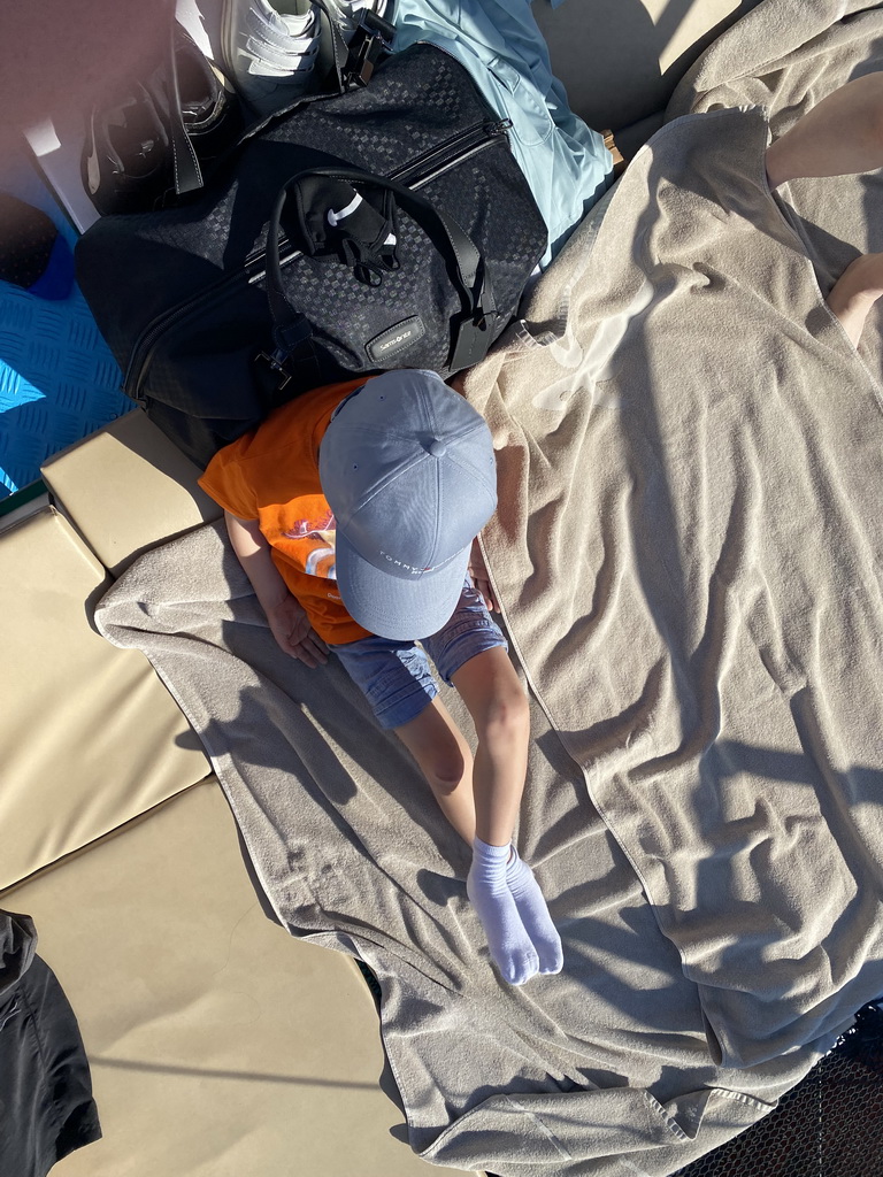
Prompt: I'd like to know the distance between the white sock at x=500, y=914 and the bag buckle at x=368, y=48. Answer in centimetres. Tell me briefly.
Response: Around 93.1 centimetres, point to point.

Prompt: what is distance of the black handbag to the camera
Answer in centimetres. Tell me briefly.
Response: Looks like 104.0 centimetres.

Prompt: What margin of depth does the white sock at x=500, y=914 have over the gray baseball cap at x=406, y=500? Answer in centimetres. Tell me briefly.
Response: It's 25.1 centimetres deeper.

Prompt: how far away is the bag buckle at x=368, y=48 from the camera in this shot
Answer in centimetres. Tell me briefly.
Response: The bag buckle at x=368, y=48 sits about 111.2 centimetres away.

